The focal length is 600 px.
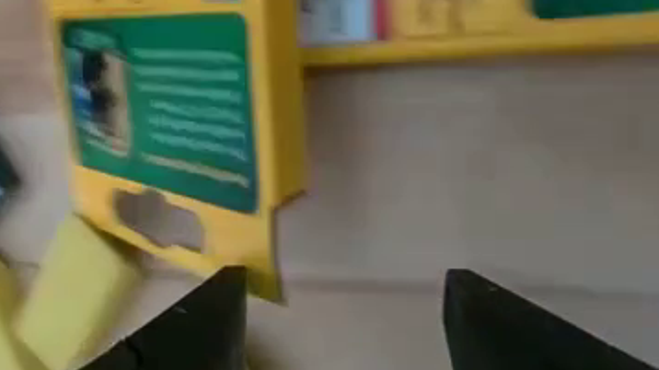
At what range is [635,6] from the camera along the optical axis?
8.6cm

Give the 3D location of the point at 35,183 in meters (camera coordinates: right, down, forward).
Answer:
(-0.082, 0.000, 0.160)

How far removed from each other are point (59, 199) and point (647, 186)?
138mm

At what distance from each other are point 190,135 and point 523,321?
2.52 inches

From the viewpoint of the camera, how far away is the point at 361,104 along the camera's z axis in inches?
4.62

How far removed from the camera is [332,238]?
128 millimetres

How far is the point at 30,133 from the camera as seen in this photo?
0.511ft

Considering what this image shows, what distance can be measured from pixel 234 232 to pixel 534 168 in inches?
2.15

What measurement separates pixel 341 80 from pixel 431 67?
0.018m

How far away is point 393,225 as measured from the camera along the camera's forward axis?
122mm

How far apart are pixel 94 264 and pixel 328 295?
0.197ft

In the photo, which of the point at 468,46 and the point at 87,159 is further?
the point at 87,159

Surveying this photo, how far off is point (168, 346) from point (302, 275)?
0.207 ft

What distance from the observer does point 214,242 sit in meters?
0.111

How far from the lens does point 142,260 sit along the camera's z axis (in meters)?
0.151

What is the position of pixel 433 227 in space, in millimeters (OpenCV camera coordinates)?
(20, 8, 119)

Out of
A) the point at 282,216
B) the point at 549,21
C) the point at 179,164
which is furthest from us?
the point at 282,216

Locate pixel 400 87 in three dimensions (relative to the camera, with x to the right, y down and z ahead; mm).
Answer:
(13, -18, 113)

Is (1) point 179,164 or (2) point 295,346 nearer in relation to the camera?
(1) point 179,164

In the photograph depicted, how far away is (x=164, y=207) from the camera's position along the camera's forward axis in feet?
0.400

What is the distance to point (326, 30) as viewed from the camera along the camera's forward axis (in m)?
0.105

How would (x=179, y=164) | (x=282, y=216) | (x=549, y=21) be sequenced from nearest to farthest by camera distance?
(x=549, y=21) → (x=179, y=164) → (x=282, y=216)

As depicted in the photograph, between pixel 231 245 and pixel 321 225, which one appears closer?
pixel 231 245
